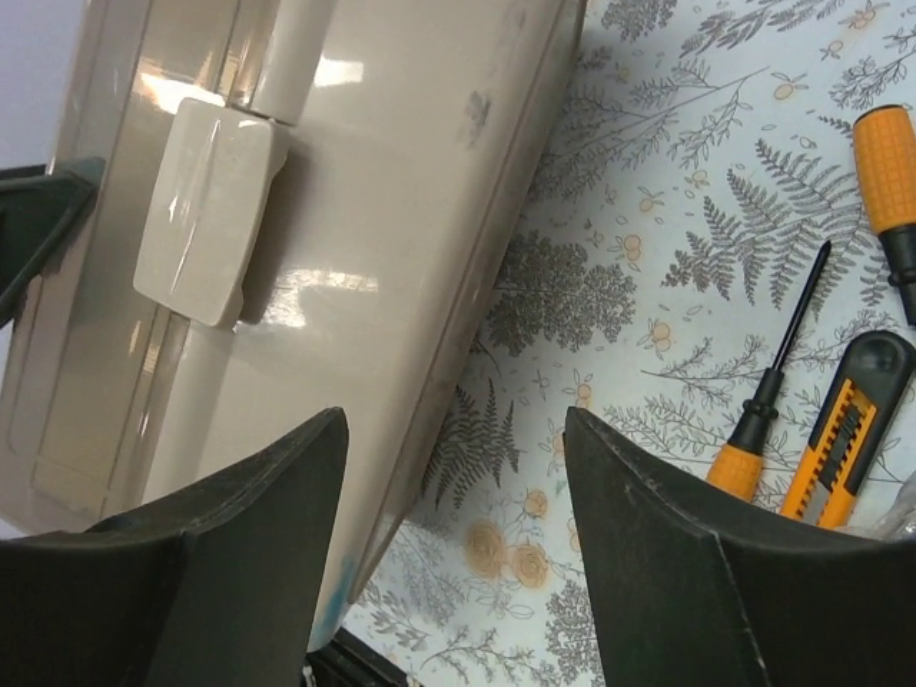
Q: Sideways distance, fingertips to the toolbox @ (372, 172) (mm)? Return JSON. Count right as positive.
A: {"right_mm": -34}
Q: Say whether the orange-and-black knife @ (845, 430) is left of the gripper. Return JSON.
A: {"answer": false}
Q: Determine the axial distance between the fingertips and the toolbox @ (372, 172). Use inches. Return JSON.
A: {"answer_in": 4.7}
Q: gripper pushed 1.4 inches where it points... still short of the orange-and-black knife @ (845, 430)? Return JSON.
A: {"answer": true}
